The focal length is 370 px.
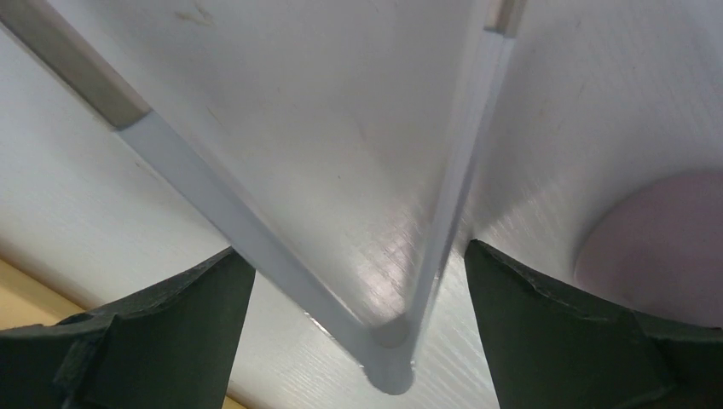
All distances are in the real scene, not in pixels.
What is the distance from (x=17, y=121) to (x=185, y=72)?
0.065 metres

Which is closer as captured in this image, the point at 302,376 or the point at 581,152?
the point at 581,152

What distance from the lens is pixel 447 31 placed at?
112mm

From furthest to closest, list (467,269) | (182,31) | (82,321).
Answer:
(467,269)
(182,31)
(82,321)

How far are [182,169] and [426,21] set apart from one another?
9.9 cm

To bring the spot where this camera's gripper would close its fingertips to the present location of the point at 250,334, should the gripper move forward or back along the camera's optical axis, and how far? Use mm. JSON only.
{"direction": "forward", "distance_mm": 26}

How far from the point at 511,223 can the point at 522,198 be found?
11mm

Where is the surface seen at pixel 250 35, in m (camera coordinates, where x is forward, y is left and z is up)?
(0.113, 0.035, 0.053)

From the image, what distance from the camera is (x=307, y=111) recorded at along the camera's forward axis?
0.124 m

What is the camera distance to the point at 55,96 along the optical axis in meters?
0.122

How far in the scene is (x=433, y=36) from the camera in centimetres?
11.3

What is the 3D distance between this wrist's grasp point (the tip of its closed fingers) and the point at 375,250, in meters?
0.006

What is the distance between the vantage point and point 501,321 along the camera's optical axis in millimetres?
111

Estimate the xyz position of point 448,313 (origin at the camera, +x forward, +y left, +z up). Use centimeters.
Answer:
(16.8, -3.8, -5.0)

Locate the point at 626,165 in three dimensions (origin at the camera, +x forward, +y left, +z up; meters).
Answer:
(0.131, -0.094, 0.014)

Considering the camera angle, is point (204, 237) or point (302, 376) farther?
point (302, 376)

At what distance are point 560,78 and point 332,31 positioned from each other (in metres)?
0.075

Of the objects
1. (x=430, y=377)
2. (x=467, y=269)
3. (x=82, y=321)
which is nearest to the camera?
(x=82, y=321)

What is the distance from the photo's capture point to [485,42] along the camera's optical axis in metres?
0.113

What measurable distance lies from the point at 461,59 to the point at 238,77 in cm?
7.2

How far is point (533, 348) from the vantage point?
91mm

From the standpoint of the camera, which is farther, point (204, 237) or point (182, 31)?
point (204, 237)

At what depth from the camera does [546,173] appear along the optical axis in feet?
0.439

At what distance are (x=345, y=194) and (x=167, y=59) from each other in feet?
0.243

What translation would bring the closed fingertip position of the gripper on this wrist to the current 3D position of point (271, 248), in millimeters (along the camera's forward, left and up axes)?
(1, 37, -1)

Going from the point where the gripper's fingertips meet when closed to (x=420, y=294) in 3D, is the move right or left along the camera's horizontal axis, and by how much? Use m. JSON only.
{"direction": "right", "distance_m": 0.026}

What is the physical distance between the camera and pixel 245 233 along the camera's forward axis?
0.146 metres
